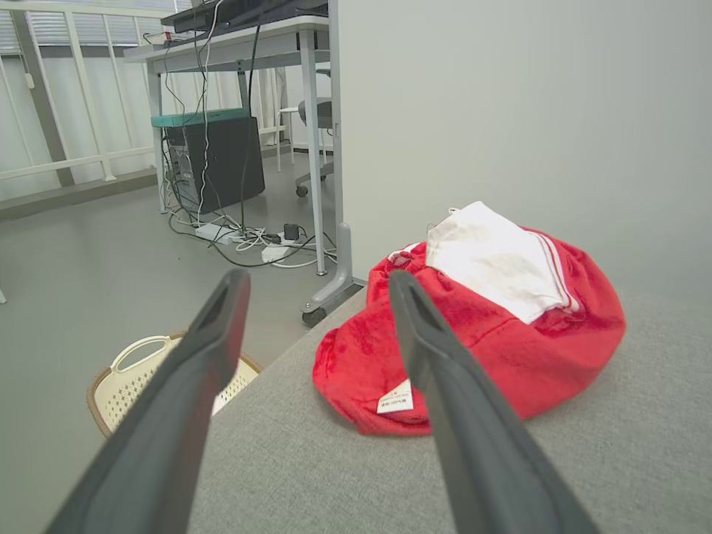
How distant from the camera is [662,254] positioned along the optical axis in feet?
2.130

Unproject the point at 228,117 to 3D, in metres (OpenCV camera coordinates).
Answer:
(-0.647, -0.758, 1.776)

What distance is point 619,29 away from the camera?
1.843 ft

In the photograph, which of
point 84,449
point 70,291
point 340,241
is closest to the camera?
point 84,449

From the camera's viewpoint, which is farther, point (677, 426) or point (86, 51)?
point (86, 51)

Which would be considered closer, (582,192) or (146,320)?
(582,192)

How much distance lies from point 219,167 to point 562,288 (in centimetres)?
186.6

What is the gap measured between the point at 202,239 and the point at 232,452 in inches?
60.82

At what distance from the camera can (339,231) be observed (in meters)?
1.043

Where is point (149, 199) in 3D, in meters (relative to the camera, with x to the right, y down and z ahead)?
(-1.362, -0.447, 2.288)

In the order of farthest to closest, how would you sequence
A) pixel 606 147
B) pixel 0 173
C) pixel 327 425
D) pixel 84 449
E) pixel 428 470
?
pixel 0 173, pixel 84 449, pixel 606 147, pixel 327 425, pixel 428 470

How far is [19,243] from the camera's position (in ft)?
5.695

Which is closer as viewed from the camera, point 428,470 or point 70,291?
point 428,470

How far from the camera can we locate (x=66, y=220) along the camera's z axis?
2.013 metres

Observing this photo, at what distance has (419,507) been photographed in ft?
0.735

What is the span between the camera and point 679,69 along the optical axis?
21.39 inches

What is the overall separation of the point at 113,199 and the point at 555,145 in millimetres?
2638

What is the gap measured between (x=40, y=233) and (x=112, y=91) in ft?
3.385

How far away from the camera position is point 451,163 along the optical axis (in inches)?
31.21

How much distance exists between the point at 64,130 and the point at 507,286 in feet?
9.083

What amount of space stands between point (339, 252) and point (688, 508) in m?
0.912

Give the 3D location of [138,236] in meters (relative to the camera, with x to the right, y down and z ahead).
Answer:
(-1.083, -0.152, 1.727)

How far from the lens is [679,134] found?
0.575 meters
